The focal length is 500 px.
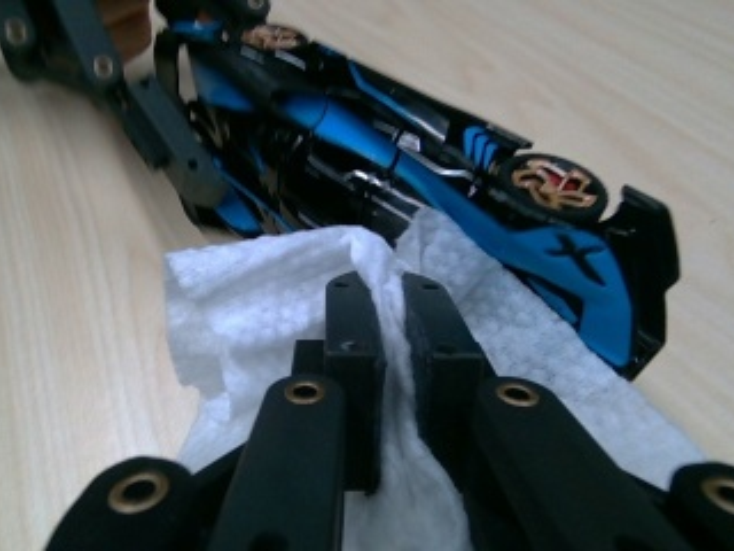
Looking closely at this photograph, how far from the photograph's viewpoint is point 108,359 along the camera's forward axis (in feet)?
0.494

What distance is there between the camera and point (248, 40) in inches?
5.94

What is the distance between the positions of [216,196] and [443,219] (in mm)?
74

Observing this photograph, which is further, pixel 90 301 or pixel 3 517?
pixel 90 301

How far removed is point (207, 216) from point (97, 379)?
0.219 feet

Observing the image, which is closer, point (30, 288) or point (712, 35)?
point (30, 288)

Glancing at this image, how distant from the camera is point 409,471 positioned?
3.07 inches

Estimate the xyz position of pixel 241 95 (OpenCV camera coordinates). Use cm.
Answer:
(-3.8, -5.5, 14.8)

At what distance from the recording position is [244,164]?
159 millimetres

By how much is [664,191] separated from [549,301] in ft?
0.406

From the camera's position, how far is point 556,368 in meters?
0.097

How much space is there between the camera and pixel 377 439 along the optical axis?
0.079m

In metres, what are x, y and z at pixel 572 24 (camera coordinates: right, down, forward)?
(0.110, -0.135, 0.275)

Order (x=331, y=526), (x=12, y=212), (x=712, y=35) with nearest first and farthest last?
(x=331, y=526), (x=12, y=212), (x=712, y=35)

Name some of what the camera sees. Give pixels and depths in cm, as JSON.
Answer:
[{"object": "wipe", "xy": [271, 315], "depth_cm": 11.1}]

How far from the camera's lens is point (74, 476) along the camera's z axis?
5.07 inches

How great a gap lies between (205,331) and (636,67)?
0.241 meters

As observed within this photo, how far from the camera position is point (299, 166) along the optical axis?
144 mm
